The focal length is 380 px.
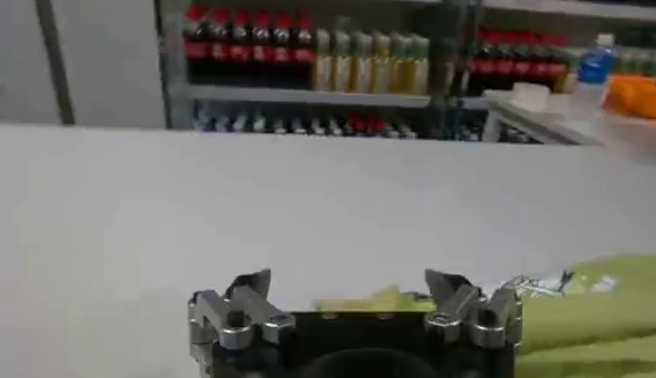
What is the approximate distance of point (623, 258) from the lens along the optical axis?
14.44 inches

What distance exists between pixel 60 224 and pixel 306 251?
0.25 meters

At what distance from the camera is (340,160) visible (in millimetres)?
587

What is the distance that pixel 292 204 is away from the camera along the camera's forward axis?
44.8 centimetres

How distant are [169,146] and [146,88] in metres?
1.43

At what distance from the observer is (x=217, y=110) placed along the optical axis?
1569mm

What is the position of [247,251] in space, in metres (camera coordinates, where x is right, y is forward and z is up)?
(-0.075, 0.358, -0.058)

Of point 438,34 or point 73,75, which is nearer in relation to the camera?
point 438,34

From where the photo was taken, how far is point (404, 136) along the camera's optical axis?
4.896 feet

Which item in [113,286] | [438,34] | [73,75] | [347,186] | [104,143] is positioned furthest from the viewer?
[73,75]

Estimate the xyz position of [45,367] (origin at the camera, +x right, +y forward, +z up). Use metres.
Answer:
(-0.174, 0.234, -0.109)

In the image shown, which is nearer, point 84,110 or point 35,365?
point 35,365

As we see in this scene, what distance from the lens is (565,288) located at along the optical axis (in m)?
0.32

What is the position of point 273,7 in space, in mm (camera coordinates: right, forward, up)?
(-218, 1501, 721)

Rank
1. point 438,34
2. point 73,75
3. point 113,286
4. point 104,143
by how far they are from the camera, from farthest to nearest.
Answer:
point 73,75 → point 438,34 → point 104,143 → point 113,286

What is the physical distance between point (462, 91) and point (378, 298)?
119.5 centimetres

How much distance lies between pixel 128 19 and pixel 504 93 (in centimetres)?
160.0

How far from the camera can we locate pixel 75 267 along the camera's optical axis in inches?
12.54

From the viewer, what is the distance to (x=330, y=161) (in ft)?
1.92

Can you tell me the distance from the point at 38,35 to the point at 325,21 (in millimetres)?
1295

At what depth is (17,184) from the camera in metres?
0.44

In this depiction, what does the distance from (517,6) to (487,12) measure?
0.21m
